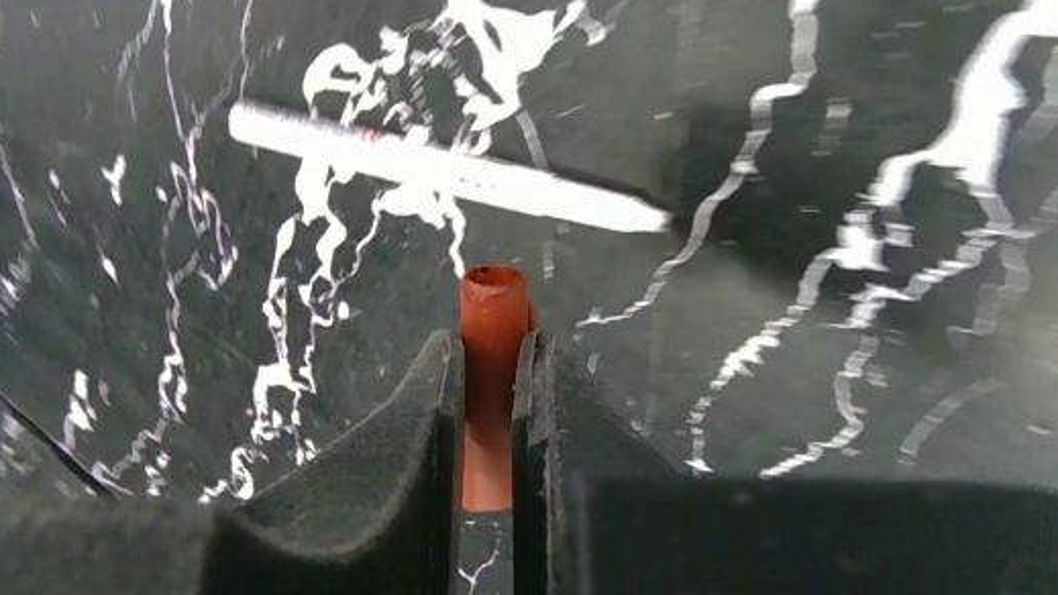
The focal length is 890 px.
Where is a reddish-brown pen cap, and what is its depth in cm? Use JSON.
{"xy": [496, 312], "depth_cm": 14.5}
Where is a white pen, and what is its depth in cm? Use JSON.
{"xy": [508, 186], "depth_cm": 21.0}
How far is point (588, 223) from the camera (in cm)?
20.3
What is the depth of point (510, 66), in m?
0.205
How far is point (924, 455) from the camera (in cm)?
19.1
